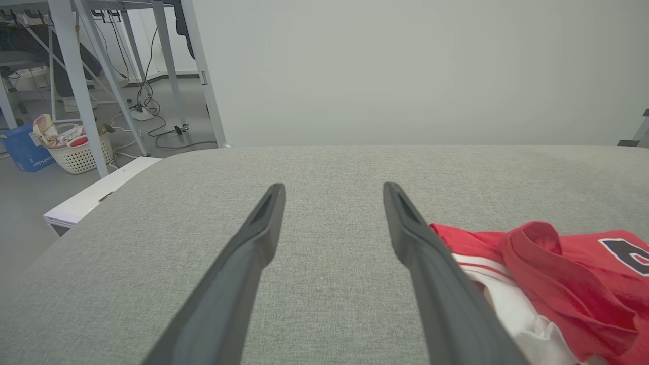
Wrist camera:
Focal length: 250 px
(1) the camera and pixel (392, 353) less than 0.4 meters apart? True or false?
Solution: true
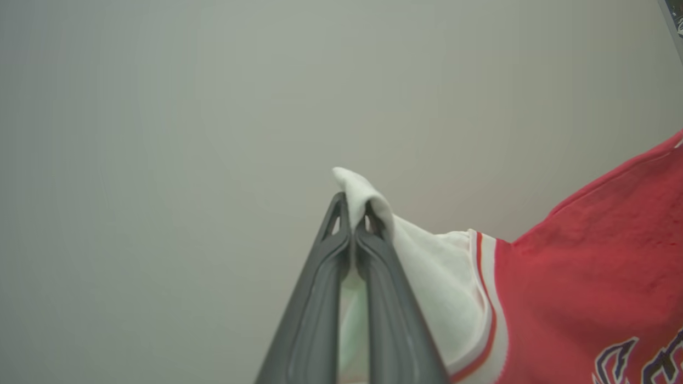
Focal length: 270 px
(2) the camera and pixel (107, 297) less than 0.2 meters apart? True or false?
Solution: false
